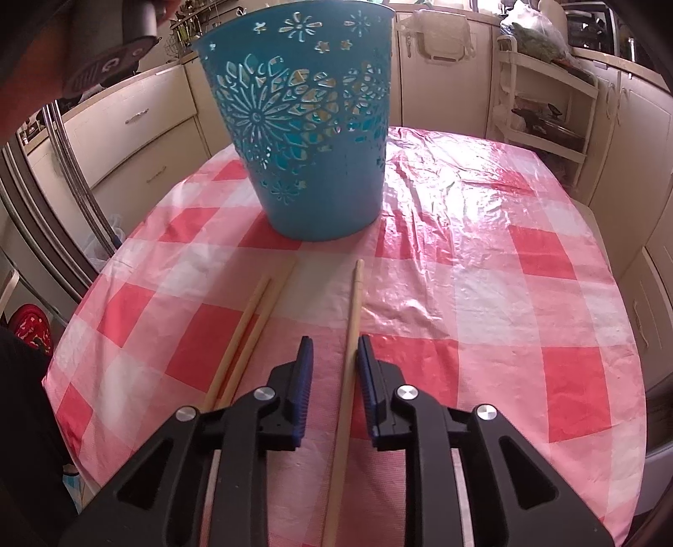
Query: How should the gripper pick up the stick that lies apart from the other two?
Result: The gripper should close its jaws across the stick's narrow width near the middle and lift it gently.
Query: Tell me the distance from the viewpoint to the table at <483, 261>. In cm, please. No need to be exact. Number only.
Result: 16
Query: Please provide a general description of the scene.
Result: The photo shows a kitchen with a table covered by a shiny red and white checked cloth. A blue container with cut-out decorations stands on the table, and three thin, light-coloured sticks lie in front of it. The black jaws of a gripper extend from the lower edge, while pale cabinets and a white shelf rack appear in the background.
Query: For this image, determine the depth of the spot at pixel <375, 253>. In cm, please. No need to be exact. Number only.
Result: 17
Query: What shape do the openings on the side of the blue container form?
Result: The openings form flower patterns with petals radiating from their centres.
